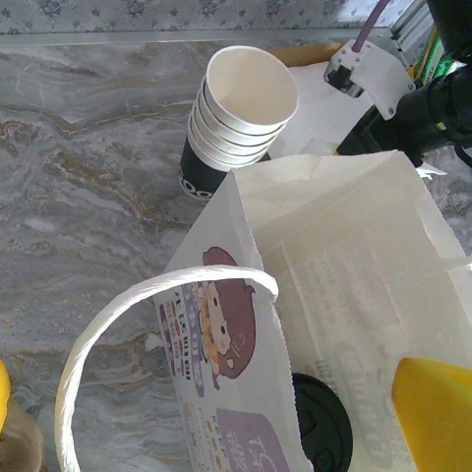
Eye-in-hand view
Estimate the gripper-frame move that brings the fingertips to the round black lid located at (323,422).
95mm right, 182mm down and 135mm forward

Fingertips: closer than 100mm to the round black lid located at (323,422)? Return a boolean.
False

